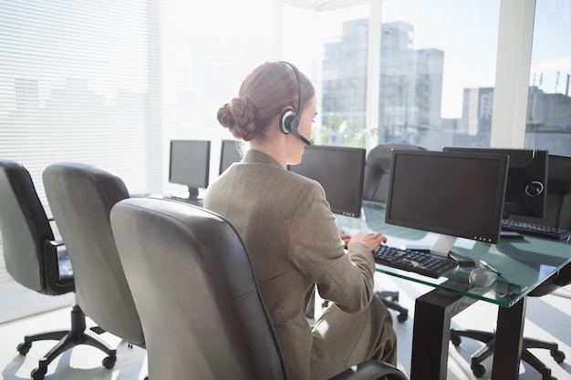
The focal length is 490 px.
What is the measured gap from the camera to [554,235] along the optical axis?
2.47m

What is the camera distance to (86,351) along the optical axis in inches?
108

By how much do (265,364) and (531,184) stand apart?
6.24ft

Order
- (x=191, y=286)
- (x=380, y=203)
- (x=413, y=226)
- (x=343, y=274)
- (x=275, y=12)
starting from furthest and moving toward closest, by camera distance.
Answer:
1. (x=275, y=12)
2. (x=380, y=203)
3. (x=413, y=226)
4. (x=343, y=274)
5. (x=191, y=286)

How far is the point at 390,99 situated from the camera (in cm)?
552

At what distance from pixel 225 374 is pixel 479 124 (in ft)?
14.1

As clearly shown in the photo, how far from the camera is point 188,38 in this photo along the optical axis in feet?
15.3

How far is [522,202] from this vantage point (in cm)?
245

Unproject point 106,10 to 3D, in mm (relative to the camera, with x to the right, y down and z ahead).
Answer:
(-1475, -1479, 4012)

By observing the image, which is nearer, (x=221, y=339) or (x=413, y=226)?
(x=221, y=339)

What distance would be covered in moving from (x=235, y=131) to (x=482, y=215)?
107cm

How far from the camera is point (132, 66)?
13.8 feet

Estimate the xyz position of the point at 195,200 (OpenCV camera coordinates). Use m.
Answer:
(-0.66, 0.08, 3.56)

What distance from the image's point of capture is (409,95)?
209 inches

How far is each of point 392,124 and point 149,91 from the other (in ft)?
8.83

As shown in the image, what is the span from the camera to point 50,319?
10.4 feet

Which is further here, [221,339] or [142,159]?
[142,159]

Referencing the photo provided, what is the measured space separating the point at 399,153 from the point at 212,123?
10.0 ft

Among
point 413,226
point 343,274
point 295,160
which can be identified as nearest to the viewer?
point 343,274

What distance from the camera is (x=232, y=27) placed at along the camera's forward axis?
16.5 feet

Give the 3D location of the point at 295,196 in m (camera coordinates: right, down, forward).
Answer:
(0.03, 0.02, 1.26)

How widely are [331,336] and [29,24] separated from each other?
335 centimetres

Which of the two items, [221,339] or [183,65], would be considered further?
[183,65]
